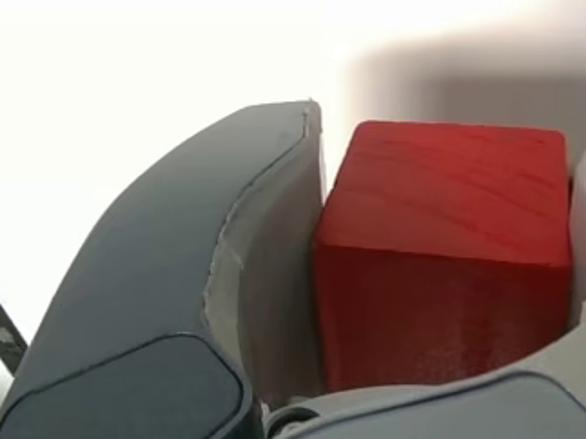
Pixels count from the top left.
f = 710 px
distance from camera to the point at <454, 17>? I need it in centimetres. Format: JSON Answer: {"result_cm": 18.1}
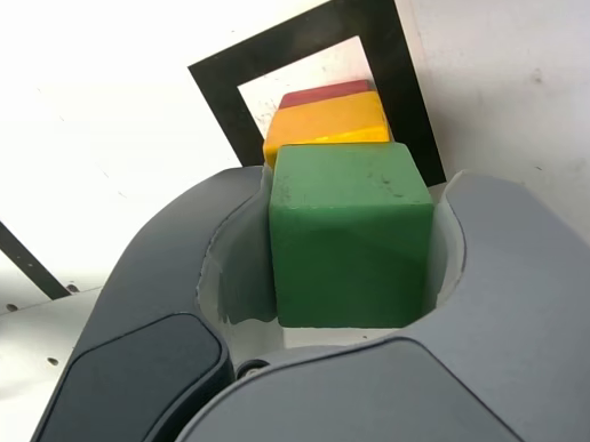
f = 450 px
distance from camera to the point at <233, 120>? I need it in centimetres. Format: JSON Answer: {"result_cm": 22.6}
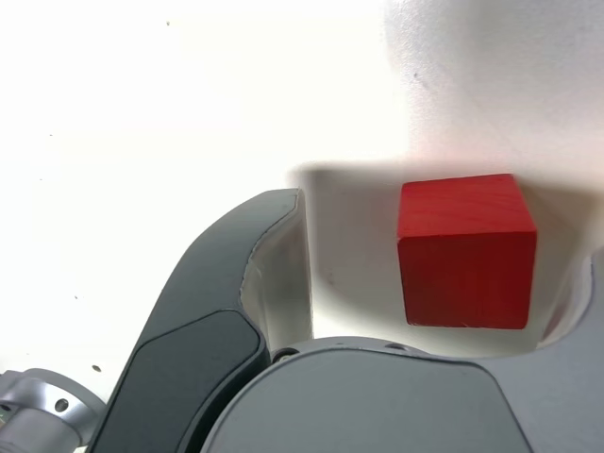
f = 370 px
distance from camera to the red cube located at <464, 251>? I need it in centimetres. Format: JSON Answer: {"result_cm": 11.3}
